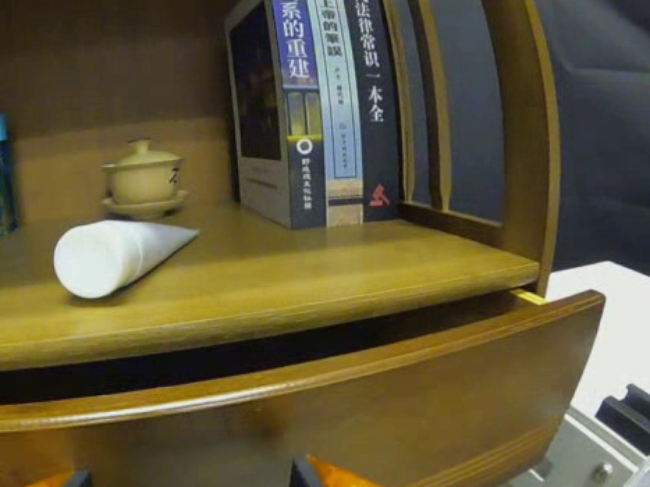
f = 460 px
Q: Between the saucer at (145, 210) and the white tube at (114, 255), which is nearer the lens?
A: The white tube.
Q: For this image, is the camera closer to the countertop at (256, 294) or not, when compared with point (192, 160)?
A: Yes
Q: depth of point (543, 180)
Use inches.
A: The camera is 9.8 inches from point (543, 180).
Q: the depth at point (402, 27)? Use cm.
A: Maybe 34.5 centimetres.
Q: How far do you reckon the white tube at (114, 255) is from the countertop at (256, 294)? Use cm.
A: The distance is about 7.1 centimetres.
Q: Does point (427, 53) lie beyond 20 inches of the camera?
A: No
